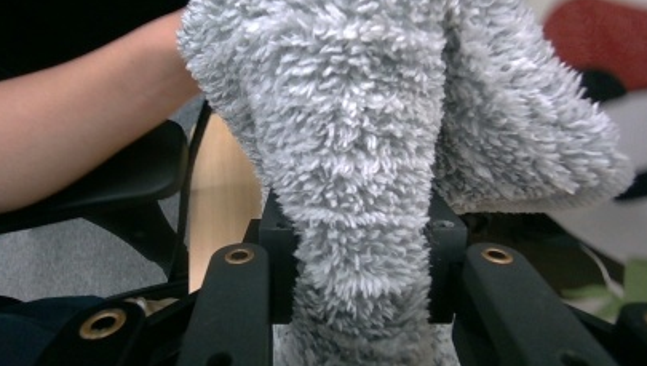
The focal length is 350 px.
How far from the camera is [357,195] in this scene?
0.07m

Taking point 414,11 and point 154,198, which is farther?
point 154,198

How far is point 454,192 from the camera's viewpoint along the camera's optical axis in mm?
91

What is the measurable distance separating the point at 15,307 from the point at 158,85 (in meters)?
0.34

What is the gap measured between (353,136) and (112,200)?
29.9 centimetres

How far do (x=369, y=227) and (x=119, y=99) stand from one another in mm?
247

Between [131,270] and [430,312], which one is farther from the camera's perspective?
[131,270]

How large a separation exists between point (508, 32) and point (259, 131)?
0.06m

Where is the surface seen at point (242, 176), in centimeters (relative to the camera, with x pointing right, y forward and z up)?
(-9.7, 41.2, 0.8)

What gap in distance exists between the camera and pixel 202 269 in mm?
369

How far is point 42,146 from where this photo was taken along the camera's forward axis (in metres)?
0.26

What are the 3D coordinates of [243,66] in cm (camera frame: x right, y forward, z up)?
(-1.7, 7.3, 2.5)

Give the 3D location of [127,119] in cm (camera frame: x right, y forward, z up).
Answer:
(-14.9, 25.9, 4.8)

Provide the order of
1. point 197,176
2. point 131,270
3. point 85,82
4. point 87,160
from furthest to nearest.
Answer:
point 131,270 → point 197,176 → point 87,160 → point 85,82

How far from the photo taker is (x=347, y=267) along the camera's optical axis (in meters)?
0.07

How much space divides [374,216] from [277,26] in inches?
1.68

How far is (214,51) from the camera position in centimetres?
7.6

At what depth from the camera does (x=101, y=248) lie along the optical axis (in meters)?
1.13

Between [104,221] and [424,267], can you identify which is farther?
[104,221]

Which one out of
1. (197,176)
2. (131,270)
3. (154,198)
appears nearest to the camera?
(154,198)

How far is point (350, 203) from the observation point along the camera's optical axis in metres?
0.07

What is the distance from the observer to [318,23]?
6.6cm
